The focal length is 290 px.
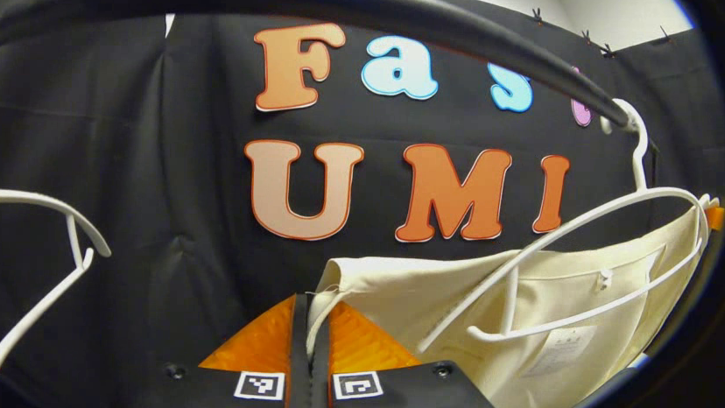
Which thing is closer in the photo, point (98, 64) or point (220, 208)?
point (98, 64)

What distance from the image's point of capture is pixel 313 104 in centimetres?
71.0

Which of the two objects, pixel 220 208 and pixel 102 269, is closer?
pixel 102 269

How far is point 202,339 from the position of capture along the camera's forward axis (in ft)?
2.348

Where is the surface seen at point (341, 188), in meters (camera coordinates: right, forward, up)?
(-0.057, 0.748, 0.046)

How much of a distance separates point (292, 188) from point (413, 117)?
40.6 centimetres

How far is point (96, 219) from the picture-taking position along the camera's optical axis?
0.413 m

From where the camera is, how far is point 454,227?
0.780 m

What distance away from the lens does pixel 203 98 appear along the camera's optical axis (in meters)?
0.673

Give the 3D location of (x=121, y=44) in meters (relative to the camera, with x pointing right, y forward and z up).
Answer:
(-0.617, 0.407, 0.464)

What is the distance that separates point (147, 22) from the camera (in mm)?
478

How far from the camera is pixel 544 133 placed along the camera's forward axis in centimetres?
77.0

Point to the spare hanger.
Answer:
[4, 218]

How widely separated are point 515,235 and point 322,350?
0.873m

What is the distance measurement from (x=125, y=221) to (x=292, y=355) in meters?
0.678

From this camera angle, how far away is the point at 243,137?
70.8cm

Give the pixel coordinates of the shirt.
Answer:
[565, 306]

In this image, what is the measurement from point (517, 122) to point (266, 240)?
2.870 feet

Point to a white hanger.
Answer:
(573, 244)

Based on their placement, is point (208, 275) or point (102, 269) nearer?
point (102, 269)
